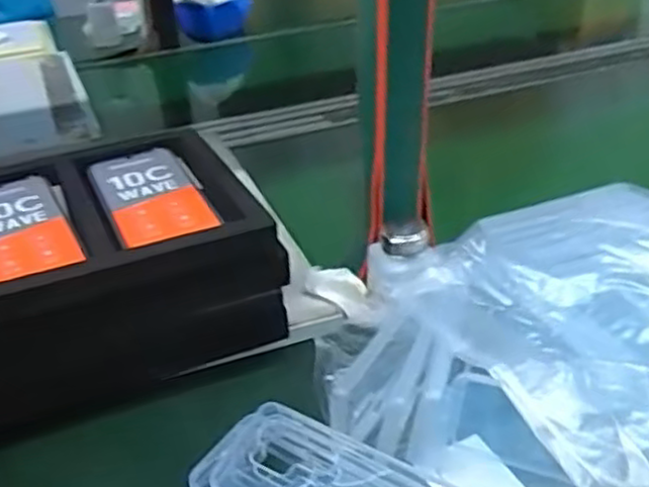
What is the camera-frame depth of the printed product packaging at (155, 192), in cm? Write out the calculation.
Edge pixels: (88, 168), (222, 223)
Physical size across the view ≈ 12.2 cm
Size in the image = √((222 − 88)² + (223 − 168)²) = 145 px
Focal length ≈ 720 px
Distance = focal length × physical size / size in the image = 720 × 12.2 / 145 = 60.6 cm
